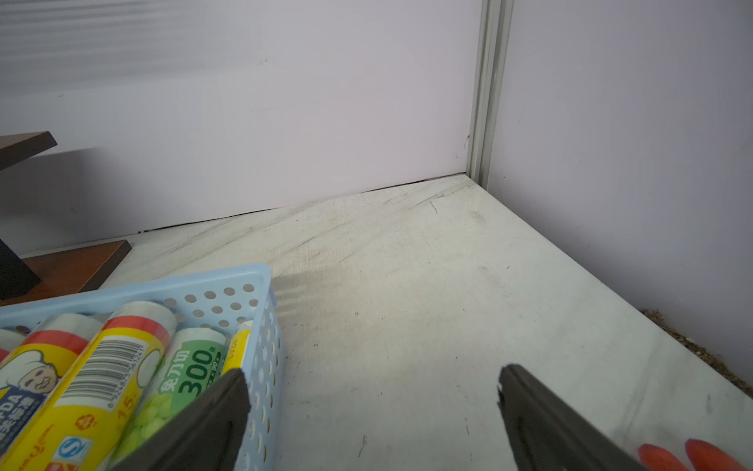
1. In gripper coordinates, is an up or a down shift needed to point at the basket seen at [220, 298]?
Move the gripper down.
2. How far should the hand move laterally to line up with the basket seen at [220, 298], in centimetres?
Just about 12.4 centimetres left.
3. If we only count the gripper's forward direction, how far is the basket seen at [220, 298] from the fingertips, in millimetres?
About 105 millimetres along the axis.
